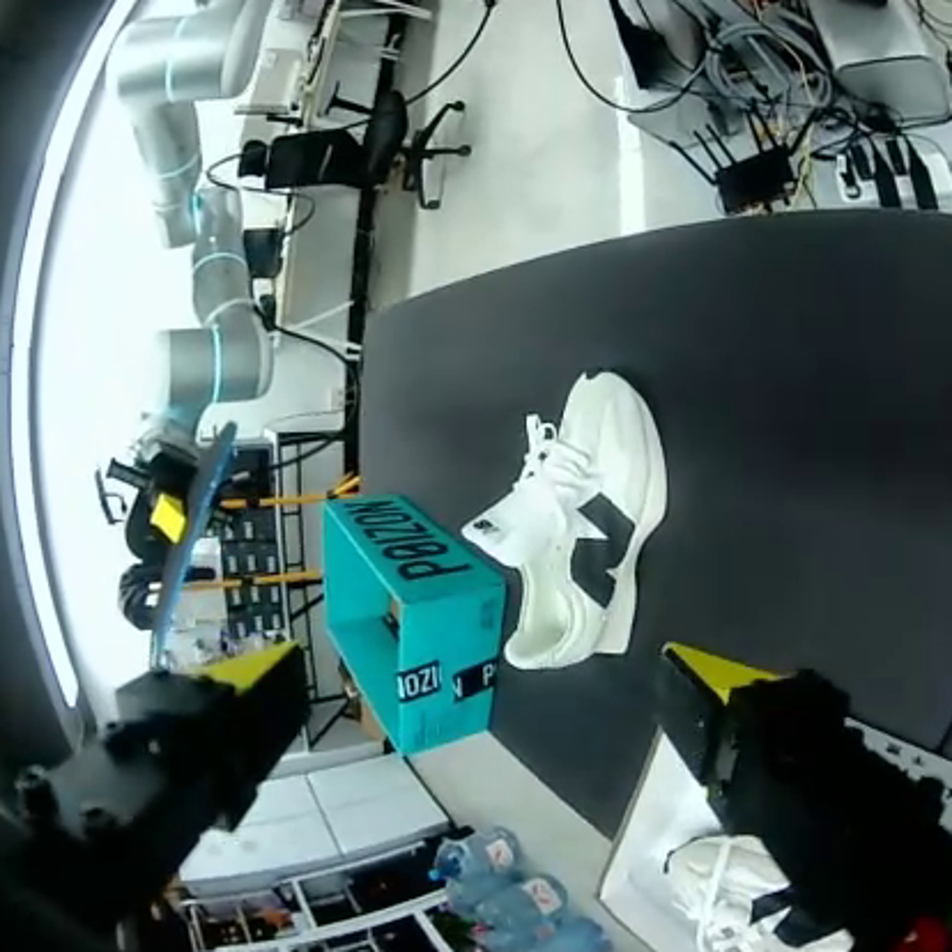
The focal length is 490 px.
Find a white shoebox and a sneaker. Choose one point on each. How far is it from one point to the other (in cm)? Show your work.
White shoebox: pixel (672, 815), depth ~ 38.7 cm
Sneaker: pixel (580, 516), depth ~ 41.5 cm
Gap in the image plane ~ 33.7 cm
Depth gap = 41.5 - 38.7 = 2.8 cm
Straight-line distance = sqrt(gap in the image plane**2 + depth gap**2) = sqrt(33.7**2 + 2.8**2) = 33.8 cm
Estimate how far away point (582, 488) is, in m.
0.42
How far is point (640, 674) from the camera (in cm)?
45.2
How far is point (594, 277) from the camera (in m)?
0.48
